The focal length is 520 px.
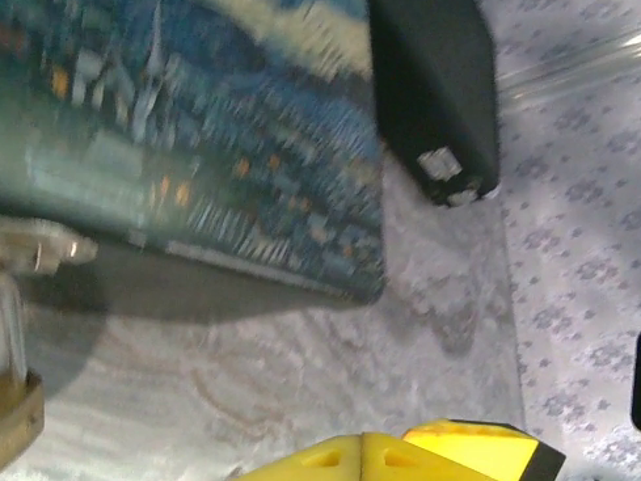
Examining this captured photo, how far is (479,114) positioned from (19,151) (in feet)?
1.248

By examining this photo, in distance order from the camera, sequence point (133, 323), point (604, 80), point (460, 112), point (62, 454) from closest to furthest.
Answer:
point (62, 454) < point (133, 323) < point (460, 112) < point (604, 80)

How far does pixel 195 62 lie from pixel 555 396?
2.172ft

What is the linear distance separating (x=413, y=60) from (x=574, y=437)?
1.735 ft

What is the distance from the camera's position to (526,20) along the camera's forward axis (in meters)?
0.689

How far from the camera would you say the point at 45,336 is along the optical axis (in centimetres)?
17.1

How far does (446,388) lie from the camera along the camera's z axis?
420 mm

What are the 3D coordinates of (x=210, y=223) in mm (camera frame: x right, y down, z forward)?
(-26, -4, 124)

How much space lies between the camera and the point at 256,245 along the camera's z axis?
13.5 centimetres

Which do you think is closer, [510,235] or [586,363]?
[586,363]

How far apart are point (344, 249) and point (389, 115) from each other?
22.8 cm

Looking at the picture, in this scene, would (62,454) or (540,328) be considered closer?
(62,454)

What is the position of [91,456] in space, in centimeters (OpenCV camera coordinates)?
(-7.8, 7.4, 17.4)

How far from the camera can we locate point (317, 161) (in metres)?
0.167

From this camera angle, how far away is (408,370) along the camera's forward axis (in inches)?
14.68

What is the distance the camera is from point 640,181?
2.184ft

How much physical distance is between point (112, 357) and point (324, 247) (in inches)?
3.59

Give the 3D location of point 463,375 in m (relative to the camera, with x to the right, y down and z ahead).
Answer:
(0.130, 0.123, 0.456)

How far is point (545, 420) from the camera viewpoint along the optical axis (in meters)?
0.641

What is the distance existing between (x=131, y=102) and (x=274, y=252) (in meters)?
0.051

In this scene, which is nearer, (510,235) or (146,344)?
(146,344)

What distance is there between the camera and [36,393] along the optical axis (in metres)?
0.142

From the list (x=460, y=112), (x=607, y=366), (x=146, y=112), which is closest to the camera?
(x=146, y=112)
